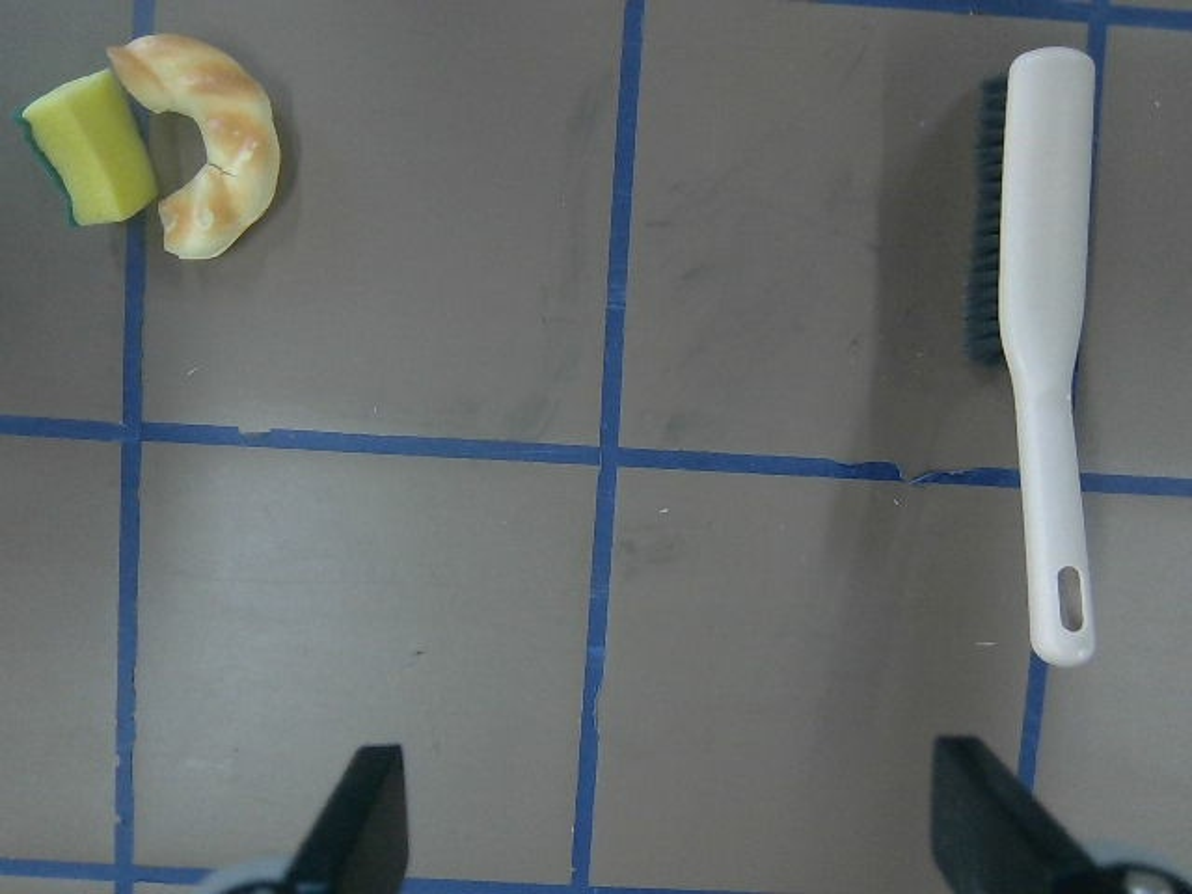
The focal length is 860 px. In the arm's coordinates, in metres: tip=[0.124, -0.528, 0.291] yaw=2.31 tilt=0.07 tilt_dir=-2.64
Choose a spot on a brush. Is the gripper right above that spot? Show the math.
Brush: pixel (1025, 317)
Where the gripper would land: (615, 546)
Error right in the picture ~ 0.187 m
Error up in the picture ~ 0.110 m
Picture right, in the arm's axes = (cos(yaw), sin(yaw)) = (cos(2.31), sin(2.31)) = (-0.674, 0.739)
Picture up, in the arm's axes = (-sin(yaw), cos(yaw)) = (-0.739, -0.674)
Move = error right * picture right + error up * picture up = 0.187 * (-0.674, 0.739) + 0.110 * (-0.739, -0.674) = (-0.207, 0.064) m
Goal = tip + move = (0.124, -0.528) + (-0.207, 0.064) = (-0.083, -0.464) m
Distance to move = sqrt((-0.207)**2 + 0.064**2) = 0.217 m
Lined up (within 0.02 m)? 0.217 >= 0.02, so no
